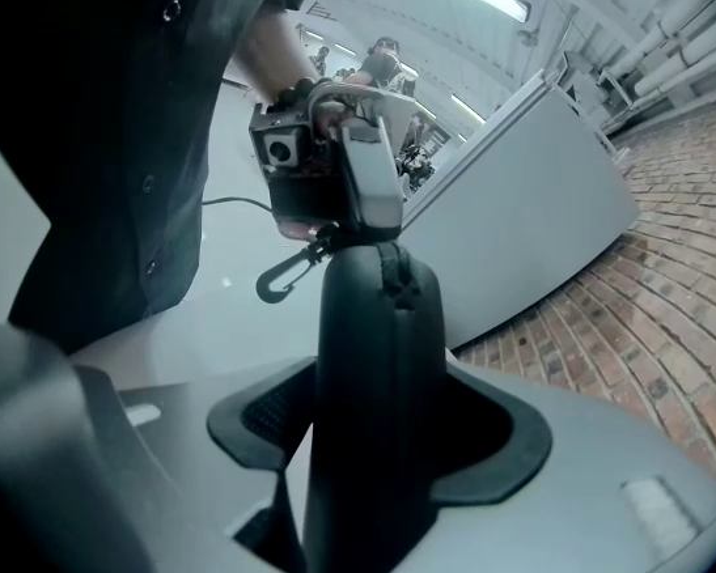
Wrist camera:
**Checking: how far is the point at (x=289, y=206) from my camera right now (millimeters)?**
144 mm

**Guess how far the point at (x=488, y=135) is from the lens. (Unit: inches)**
15.7 in

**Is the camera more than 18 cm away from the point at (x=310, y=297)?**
yes

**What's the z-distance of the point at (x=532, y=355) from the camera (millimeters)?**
455 mm

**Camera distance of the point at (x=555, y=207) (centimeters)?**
38.5 cm

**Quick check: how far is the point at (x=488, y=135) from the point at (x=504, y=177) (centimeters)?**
13.4 cm

